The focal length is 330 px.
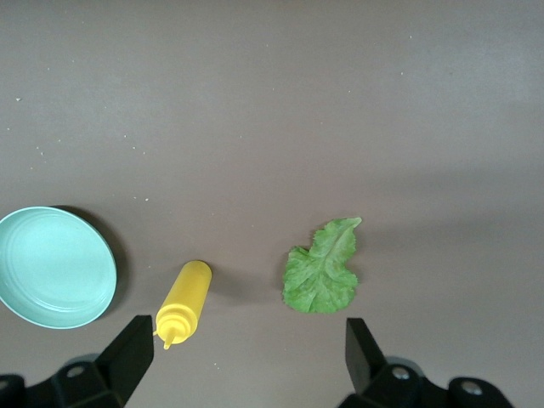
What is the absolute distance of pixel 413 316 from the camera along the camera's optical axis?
518 mm

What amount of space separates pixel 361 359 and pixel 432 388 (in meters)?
0.024

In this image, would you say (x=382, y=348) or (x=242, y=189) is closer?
(x=242, y=189)

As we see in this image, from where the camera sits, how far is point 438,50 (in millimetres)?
430

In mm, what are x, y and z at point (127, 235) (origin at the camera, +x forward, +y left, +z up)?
(503, 226, -47)

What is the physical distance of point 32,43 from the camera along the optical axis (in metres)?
0.445

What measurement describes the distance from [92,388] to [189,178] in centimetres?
39.9

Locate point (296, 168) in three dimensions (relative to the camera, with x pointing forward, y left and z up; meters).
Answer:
(0.472, -0.032, 0.052)

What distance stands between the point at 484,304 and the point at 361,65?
1.341 ft

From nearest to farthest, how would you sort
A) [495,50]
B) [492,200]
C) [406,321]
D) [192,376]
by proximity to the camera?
[495,50] → [492,200] → [406,321] → [192,376]

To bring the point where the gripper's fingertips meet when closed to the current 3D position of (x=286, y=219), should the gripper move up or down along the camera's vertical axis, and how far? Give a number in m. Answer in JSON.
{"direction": "up", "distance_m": 0.038}

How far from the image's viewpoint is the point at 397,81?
44.0 cm

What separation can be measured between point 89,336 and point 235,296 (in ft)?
0.855

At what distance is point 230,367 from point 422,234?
378 mm

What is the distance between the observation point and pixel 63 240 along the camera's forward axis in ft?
1.645

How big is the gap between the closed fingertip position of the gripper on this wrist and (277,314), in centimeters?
38.1

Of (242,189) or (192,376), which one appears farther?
(192,376)

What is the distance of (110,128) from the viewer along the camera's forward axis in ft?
1.533

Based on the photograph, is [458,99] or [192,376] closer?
[458,99]

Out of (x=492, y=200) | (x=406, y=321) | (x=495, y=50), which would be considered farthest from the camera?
(x=406, y=321)

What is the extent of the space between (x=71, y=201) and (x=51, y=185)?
37mm

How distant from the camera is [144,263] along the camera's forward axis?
512 mm

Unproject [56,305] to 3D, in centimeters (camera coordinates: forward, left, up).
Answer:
(52.7, 35.2, -16.2)

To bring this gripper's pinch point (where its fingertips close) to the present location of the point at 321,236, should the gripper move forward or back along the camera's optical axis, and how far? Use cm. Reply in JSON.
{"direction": "forward", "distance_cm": 31.9}

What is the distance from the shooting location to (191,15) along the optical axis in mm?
431

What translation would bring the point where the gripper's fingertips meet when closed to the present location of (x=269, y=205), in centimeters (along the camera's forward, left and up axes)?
(32.1, -0.3, 6.0)

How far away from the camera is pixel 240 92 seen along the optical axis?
450 millimetres
